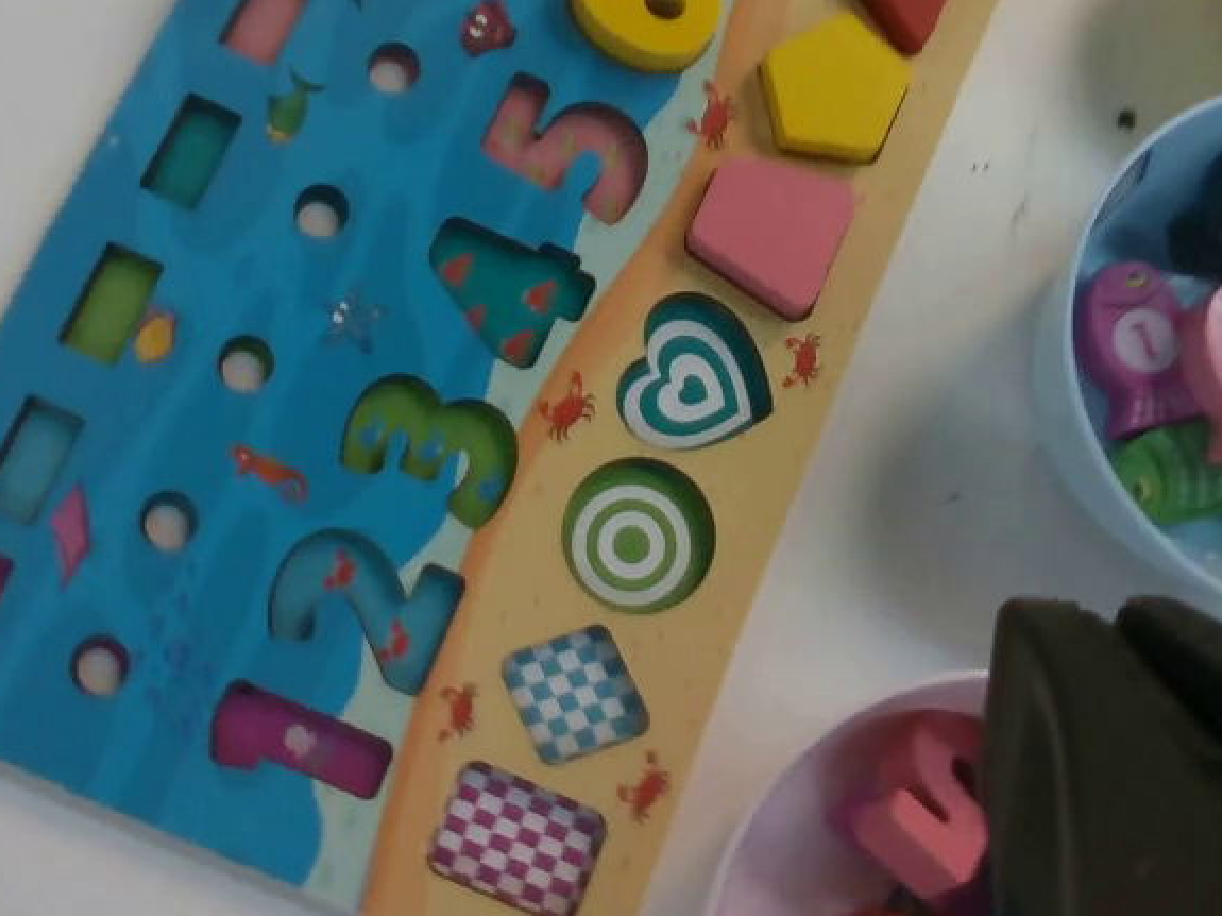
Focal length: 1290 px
If every pixel's x is replaced by the image width minus x, which side of the red fish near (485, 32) does the yellow pentagon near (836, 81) land on, right or left? -> left
Moving the yellow pentagon the greatest distance sideways to touch a side border, which border, left or right, would it touch? -> left
